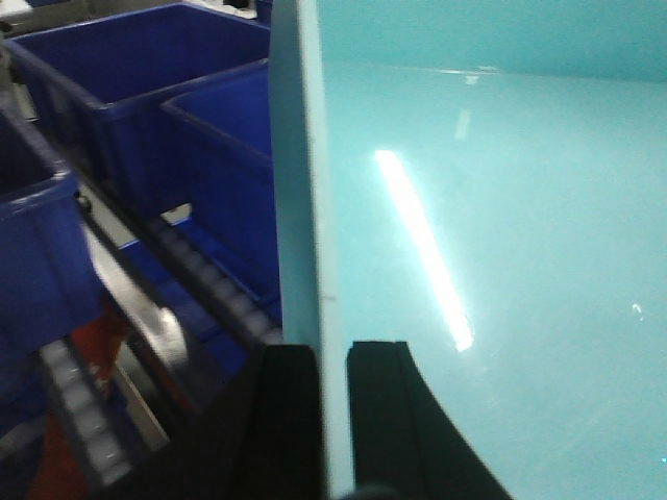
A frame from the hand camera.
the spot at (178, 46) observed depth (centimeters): 101.7
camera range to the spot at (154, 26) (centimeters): 98.8
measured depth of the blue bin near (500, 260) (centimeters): 22.2
